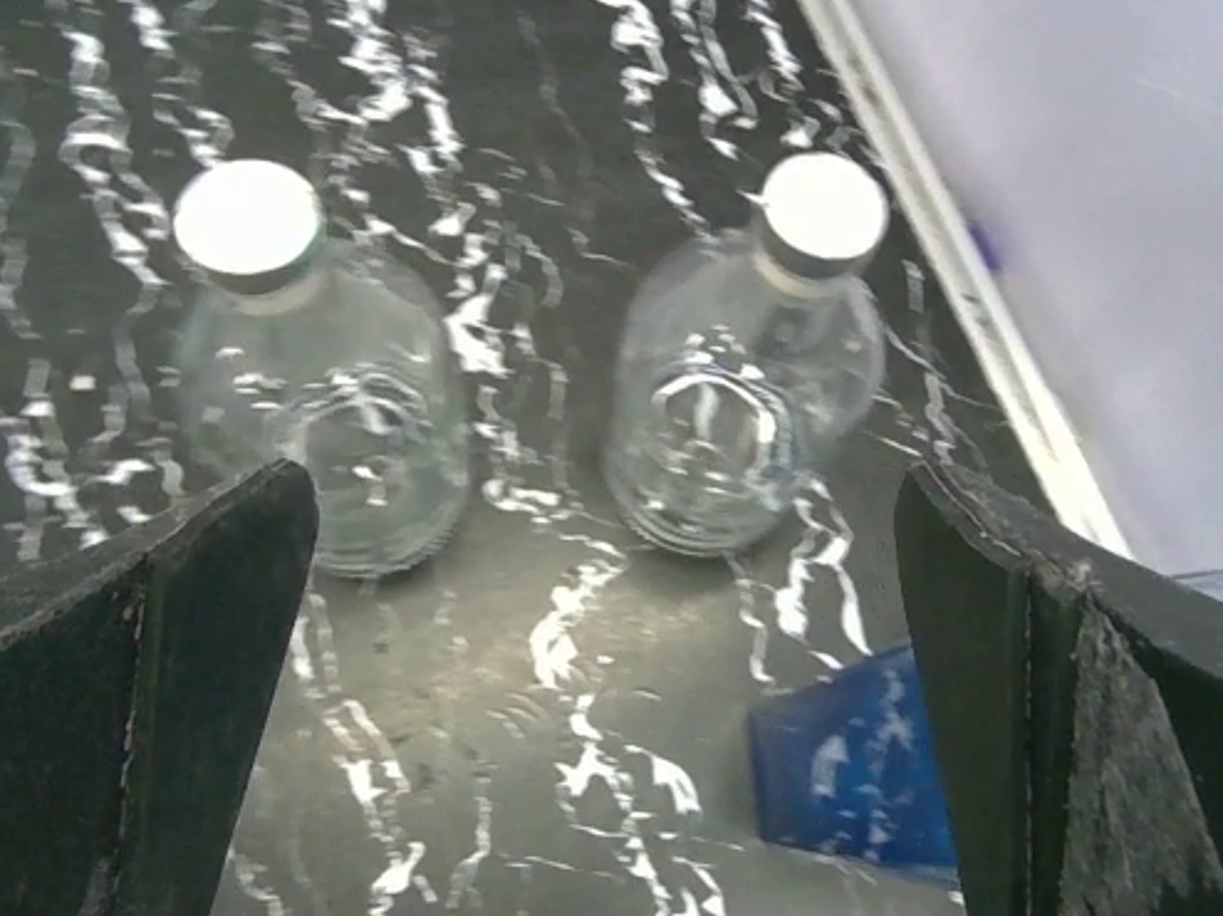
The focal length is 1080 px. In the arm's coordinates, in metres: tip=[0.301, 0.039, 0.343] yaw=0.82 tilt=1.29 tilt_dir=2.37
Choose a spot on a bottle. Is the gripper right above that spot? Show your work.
Bottle: at (751, 355)
Where the gripper would land: (574, 716)
Gap right in the image ≈ 0.051 m
Gap up in the image ≈ 0.092 m
Image right, in the arm's axes = (cos(yaw), sin(yaw)) = (cos(0.82), sin(0.82)) = (0.682, 0.731)
Image up, in the arm's axes = (-sin(yaw), cos(yaw)) = (-0.731, 0.682)
Move = gap right × image right + gap up × image up = 0.051 × (0.682, 0.731) + 0.092 × (-0.731, 0.682) = (-0.032, 0.100) m
New position = tip + move = (0.301, 0.039) + (-0.032, 0.100) = (0.269, 0.139) m
Distance to move = √((-0.032)² + 0.100²) = 0.105 m
Lined up (within 0.02 m)? 0.105 ≥ 0.02, so no
